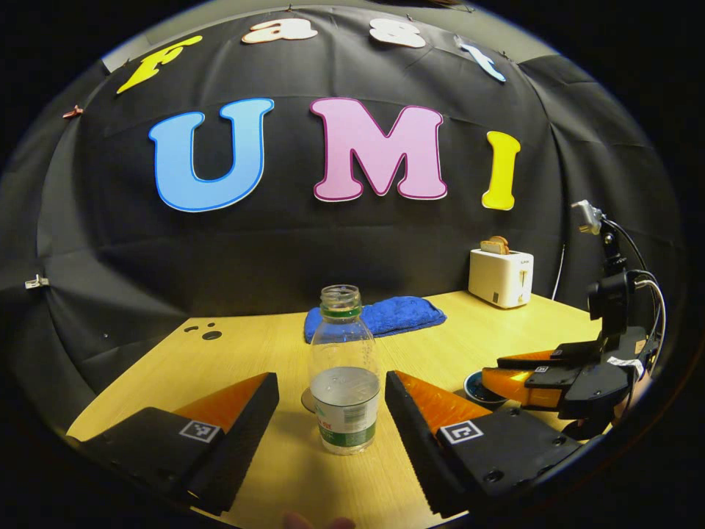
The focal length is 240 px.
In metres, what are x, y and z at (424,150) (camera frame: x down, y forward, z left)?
(-0.327, 0.522, -0.187)

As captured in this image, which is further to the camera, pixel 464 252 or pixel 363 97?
pixel 464 252

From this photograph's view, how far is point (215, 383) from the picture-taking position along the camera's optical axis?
0.321 metres

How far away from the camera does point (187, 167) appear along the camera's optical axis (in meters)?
0.398

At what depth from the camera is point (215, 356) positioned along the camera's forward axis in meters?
0.406

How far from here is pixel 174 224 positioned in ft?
1.437

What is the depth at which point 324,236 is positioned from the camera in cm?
55.2

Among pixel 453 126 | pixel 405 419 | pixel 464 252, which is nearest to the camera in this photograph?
pixel 405 419

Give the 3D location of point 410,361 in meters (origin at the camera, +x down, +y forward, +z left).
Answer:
(0.200, 0.396, -0.109)

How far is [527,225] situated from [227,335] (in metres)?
1.026

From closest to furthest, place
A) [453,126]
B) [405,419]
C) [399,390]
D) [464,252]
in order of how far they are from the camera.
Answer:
1. [405,419]
2. [399,390]
3. [453,126]
4. [464,252]

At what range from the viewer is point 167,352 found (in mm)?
390

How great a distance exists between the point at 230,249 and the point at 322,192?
10.19 inches

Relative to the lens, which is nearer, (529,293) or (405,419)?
(405,419)

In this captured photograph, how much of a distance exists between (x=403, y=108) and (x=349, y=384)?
65.9 cm

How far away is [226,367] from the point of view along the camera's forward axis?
374 mm

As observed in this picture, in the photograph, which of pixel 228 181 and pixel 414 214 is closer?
pixel 228 181

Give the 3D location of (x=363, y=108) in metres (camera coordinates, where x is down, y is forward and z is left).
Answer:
(-0.429, 0.457, -0.032)

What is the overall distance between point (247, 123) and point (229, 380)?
23.88 inches

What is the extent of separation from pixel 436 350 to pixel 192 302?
0.619 metres

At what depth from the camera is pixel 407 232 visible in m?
0.600

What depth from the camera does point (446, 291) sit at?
0.718 meters

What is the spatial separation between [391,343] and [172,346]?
51.7cm
